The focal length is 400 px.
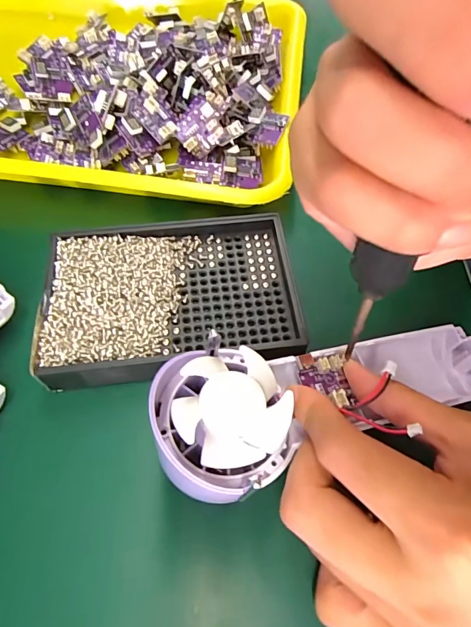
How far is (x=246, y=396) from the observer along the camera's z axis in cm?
16.1

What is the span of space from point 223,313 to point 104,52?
26.3 cm

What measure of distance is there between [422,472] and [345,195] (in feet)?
0.30

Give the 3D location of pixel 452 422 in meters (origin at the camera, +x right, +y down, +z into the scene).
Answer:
(0.087, 0.044, 0.157)

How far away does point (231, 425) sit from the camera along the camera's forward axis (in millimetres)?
155

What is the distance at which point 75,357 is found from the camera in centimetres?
19.9

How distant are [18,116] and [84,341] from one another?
7.92 inches

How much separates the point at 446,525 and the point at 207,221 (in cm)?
19.1

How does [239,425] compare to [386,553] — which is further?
[239,425]

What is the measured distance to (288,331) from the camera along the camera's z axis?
217 mm

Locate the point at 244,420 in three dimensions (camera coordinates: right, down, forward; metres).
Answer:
(0.003, 0.042, 0.156)

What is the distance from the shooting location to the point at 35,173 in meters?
0.25

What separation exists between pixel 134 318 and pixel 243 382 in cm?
8.1

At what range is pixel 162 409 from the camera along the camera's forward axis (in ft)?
0.57

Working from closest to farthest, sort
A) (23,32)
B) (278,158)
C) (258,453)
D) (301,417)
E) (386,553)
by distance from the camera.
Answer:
(386,553) < (258,453) < (301,417) < (278,158) < (23,32)

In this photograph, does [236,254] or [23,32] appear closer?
[236,254]

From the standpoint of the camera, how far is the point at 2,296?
21.4 centimetres

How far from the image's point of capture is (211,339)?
0.21 meters

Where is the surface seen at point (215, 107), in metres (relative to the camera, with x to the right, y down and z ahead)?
(-0.014, -0.145, 0.281)

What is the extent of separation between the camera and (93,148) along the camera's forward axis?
0.28 meters

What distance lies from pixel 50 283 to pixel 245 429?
5.42 inches

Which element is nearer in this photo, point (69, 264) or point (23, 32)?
point (69, 264)

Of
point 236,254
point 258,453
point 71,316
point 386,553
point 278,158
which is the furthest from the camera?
point 278,158
